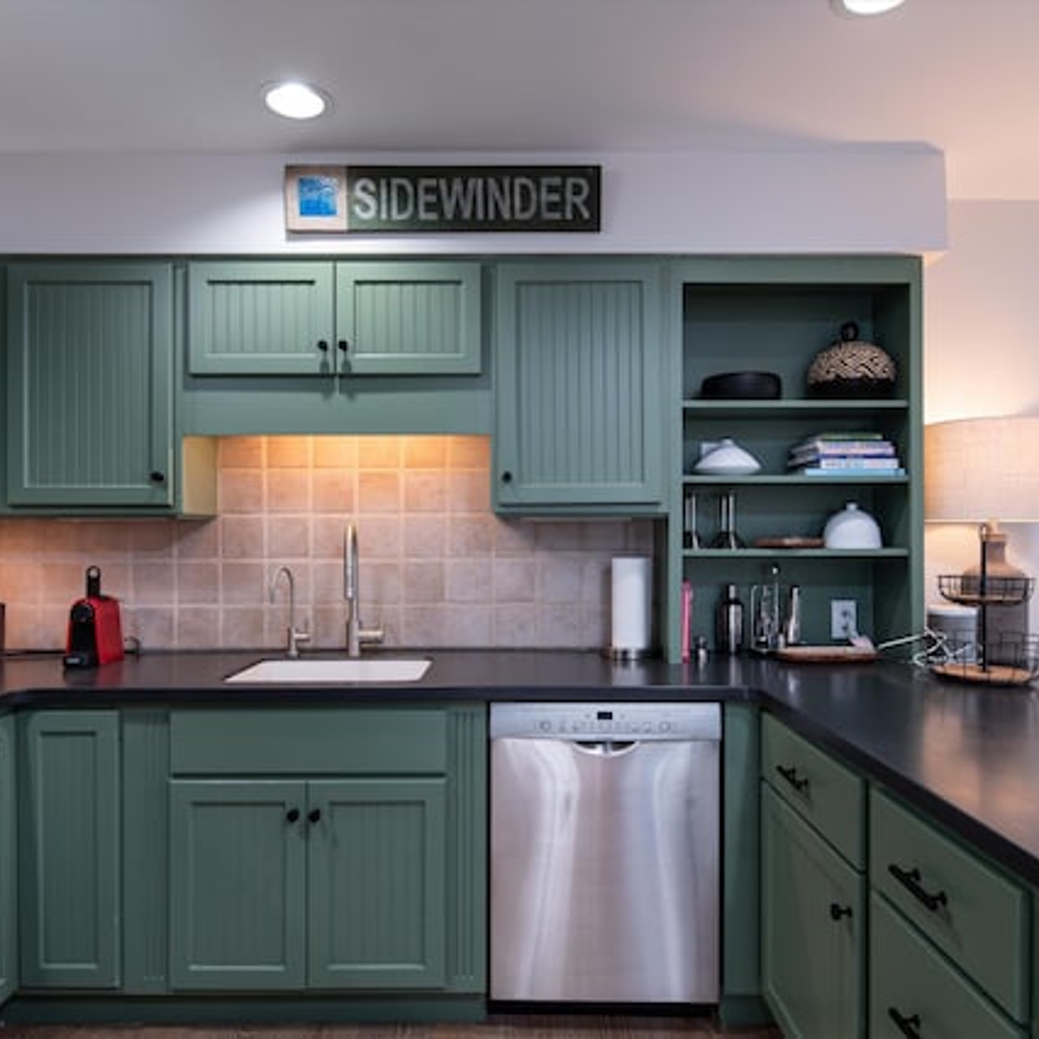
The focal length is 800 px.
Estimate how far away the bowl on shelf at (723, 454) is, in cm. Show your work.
Edge pixels: (693, 466), (761, 465)
True span ≈ 21.0 cm
Apparent span = √((761 − 693)² + (466 − 465)²) = 68 px
Depth = focal length × true span ÷ apparent span = 800 × 21.0 ÷ 68 = 247.1 cm
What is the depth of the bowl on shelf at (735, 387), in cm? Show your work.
Edge pixels: (699, 385), (782, 385)
True span ≈ 26.0 cm
Apparent span = 782 − 699 = 83 px
Depth = focal length × true span ÷ apparent span = 800 × 26.0 ÷ 83 = 250.6 cm
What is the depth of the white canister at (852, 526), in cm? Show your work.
Edge pixels: (822, 529), (881, 529)
True span ≈ 18.2 cm
Apparent span = 881 − 822 = 59 px
Depth = focal length × true span ÷ apparent span = 800 × 18.2 ÷ 59 = 246.8 cm
